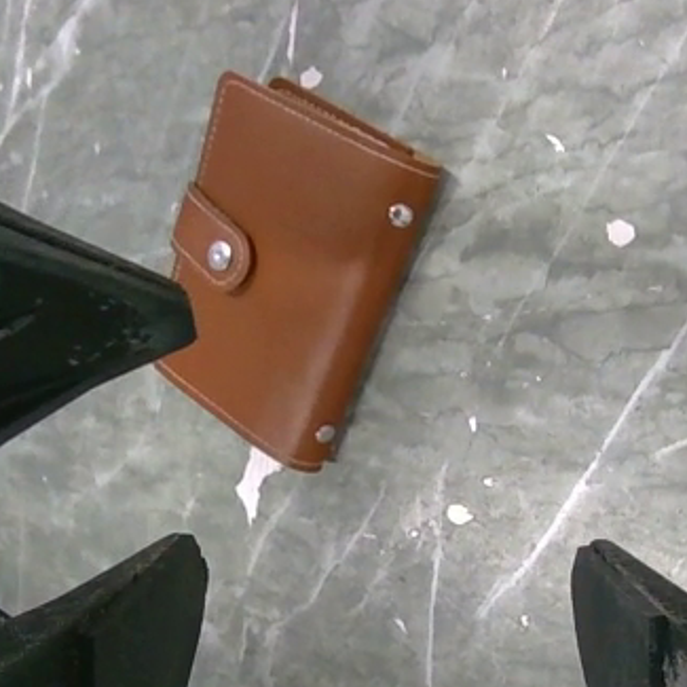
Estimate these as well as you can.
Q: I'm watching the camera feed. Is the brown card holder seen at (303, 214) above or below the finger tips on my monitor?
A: above
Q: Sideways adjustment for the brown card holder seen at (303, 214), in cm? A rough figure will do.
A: left by 3 centimeters
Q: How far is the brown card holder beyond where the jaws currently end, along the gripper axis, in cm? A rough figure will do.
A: approximately 13 centimeters
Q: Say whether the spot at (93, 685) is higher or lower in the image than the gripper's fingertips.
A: lower
